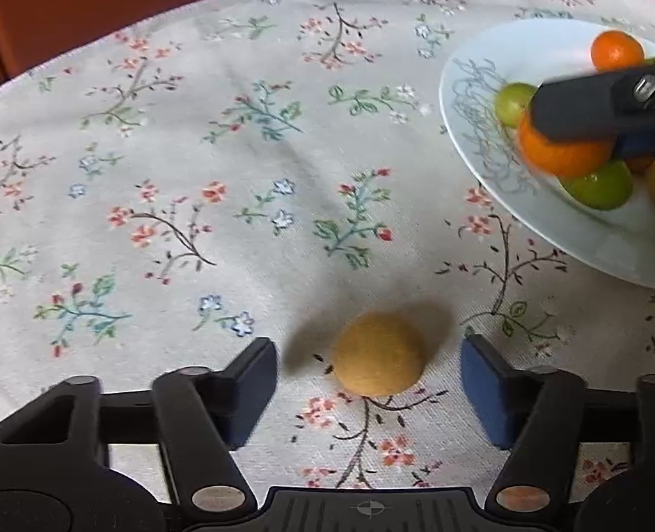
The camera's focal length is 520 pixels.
(1) How far does the plate at 615,257 lie from the point of view of this shot?
Solution: around 182 millimeters
(2) How far does the spot at pixel 383,371 lie from the point of view of this shot?
Solution: around 157 millimeters
(3) How far does the tan round fruit at 380,355 lie from the point of view of this shot?
Solution: around 158 millimeters
